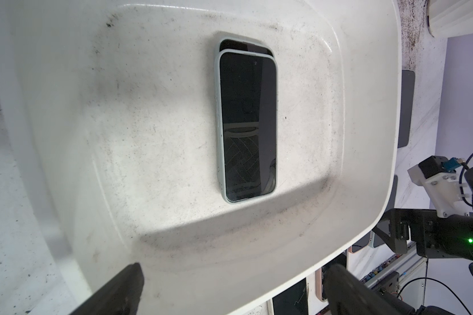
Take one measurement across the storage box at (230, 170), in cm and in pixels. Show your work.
Real span ≈ 36.9 cm
Edges: (20, 170), (394, 170)
Span in the image = 394 − 20 = 374 px
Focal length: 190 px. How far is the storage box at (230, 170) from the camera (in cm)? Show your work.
Depth = focal length × real span / span in the image = 190 × 36.9 / 374 = 18.7 cm
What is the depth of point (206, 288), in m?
0.178
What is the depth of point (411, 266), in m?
0.559
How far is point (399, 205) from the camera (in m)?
0.476
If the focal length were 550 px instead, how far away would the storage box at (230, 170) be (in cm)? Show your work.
Depth = focal length × real span / span in the image = 550 × 36.9 / 374 = 54.3 cm
